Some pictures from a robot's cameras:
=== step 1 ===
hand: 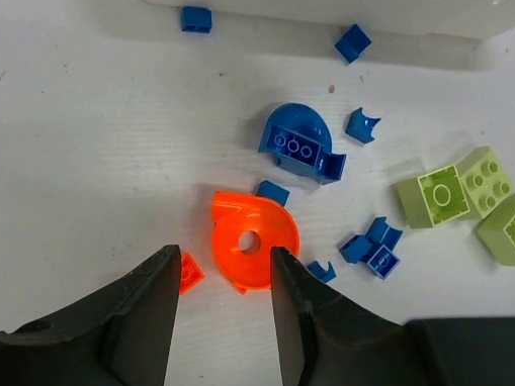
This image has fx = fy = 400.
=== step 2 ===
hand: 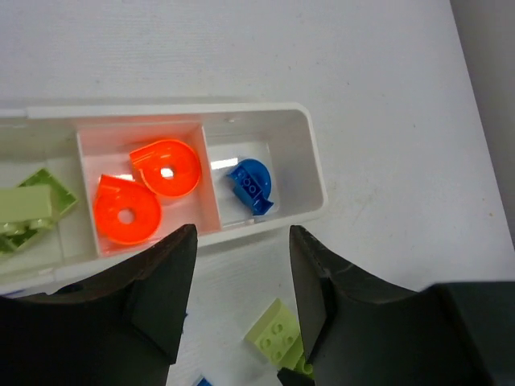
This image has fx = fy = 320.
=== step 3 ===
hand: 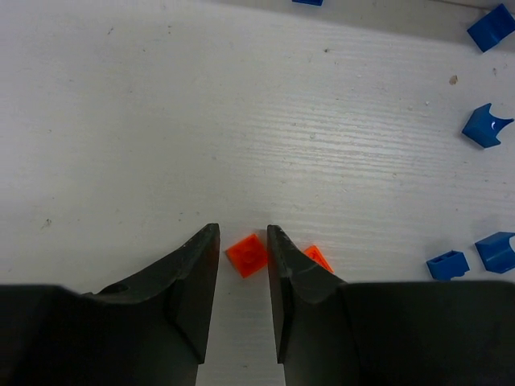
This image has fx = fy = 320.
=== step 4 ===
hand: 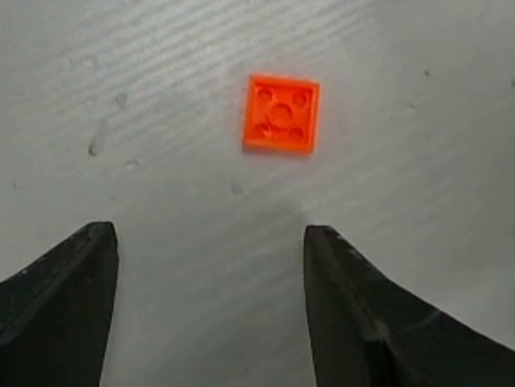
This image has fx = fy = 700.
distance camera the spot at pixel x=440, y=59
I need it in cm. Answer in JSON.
{"value_cm": 16.3}
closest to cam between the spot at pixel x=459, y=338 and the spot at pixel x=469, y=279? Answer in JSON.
{"value": "spot at pixel x=459, y=338"}
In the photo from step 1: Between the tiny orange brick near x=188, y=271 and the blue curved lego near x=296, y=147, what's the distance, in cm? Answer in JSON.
{"value_cm": 8.7}
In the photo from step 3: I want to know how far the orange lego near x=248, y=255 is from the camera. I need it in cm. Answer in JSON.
{"value_cm": 15.2}
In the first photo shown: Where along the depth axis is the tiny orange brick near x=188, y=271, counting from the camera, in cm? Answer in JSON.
{"value_cm": 20.1}
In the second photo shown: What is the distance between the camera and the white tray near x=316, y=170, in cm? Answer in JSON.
{"value_cm": 26.8}
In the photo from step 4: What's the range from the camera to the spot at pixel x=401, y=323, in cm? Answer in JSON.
{"value_cm": 9.1}
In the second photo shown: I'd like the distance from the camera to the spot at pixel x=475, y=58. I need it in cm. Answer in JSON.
{"value_cm": 53.6}
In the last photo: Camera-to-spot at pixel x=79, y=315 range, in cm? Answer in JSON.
{"value_cm": 11.9}
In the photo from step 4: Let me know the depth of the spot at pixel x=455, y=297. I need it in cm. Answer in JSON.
{"value_cm": 16.1}
